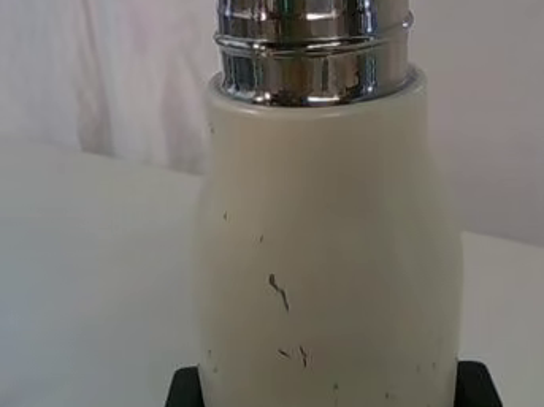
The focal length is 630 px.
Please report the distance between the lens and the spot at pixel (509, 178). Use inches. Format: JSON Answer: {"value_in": 19.0}
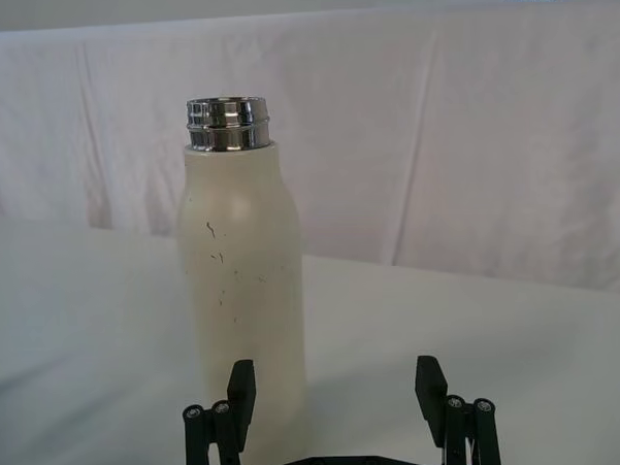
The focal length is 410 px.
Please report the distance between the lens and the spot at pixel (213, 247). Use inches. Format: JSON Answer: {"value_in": 7.5}
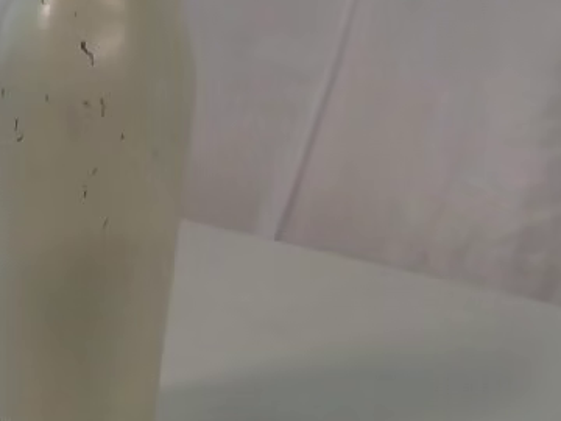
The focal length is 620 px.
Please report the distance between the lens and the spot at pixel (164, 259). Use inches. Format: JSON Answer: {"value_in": 8.3}
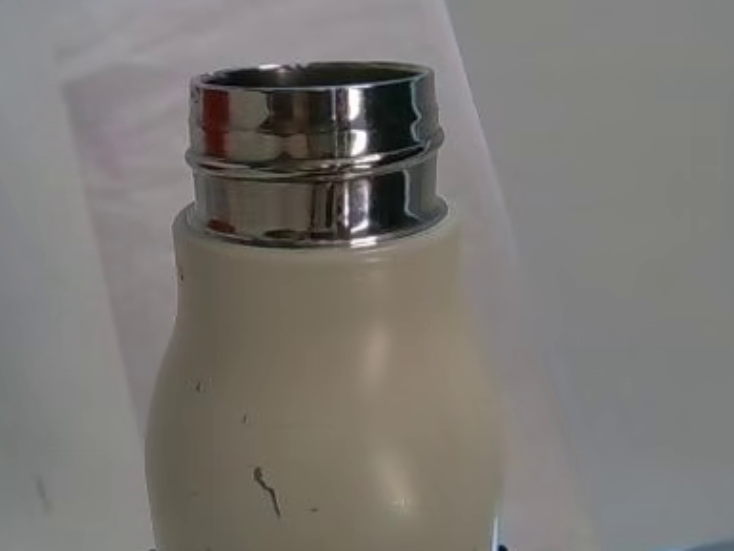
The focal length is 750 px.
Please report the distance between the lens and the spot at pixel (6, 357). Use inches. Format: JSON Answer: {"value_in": 14.1}
